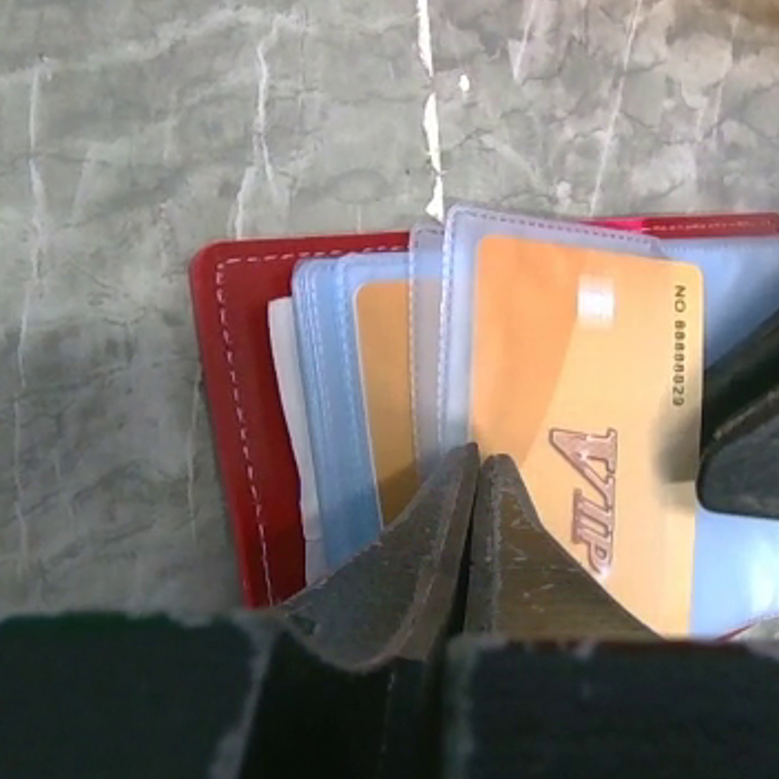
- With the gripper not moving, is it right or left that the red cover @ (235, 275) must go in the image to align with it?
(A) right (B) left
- A
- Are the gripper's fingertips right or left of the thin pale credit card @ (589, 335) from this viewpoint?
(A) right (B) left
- B
